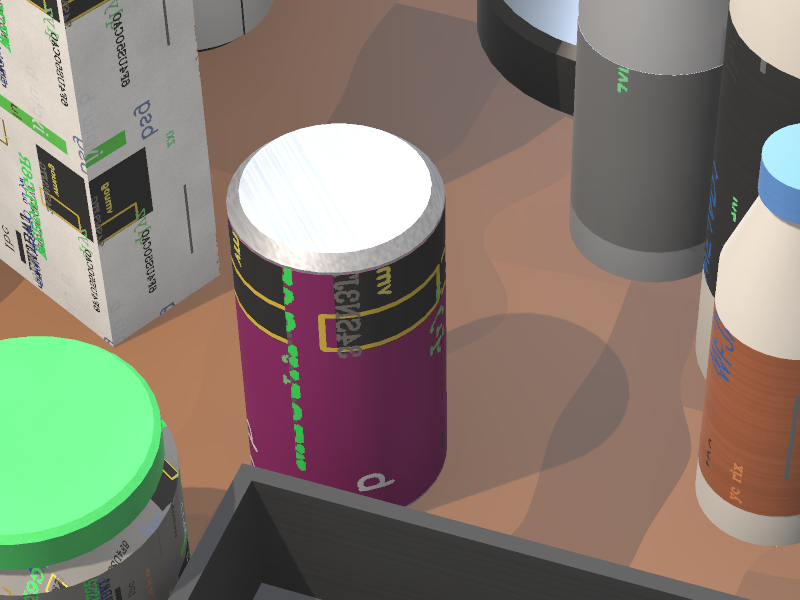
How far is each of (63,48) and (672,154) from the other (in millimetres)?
212

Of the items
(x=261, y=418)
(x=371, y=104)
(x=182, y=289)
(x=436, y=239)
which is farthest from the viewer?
(x=371, y=104)

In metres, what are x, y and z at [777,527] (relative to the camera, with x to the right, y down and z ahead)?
(0.121, 0.073, 0.756)

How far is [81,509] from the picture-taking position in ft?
2.149

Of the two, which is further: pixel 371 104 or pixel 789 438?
pixel 371 104

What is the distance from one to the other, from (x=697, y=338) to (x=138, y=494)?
0.782 feet

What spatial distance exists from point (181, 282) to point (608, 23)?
181mm

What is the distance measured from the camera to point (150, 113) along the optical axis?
781 mm

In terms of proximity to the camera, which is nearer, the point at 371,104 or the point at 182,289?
the point at 182,289

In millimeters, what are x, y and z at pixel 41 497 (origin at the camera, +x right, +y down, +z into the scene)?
(-100, 55, 658)

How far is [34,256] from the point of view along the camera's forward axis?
840mm

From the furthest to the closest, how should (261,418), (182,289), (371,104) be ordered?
(371,104) → (182,289) → (261,418)

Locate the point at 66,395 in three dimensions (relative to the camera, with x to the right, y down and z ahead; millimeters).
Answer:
(-97, 28, 686)

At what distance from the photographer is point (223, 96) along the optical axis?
3.046 ft

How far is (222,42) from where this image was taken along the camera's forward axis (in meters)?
0.941

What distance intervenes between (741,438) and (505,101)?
0.768 ft

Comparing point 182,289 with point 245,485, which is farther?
point 182,289

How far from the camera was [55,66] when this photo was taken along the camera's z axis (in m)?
0.749

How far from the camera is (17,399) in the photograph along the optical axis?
685 millimetres

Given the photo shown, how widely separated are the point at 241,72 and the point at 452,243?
0.130 metres

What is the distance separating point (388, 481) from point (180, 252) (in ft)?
0.422

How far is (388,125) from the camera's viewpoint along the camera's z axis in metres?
0.914

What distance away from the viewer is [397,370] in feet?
2.376
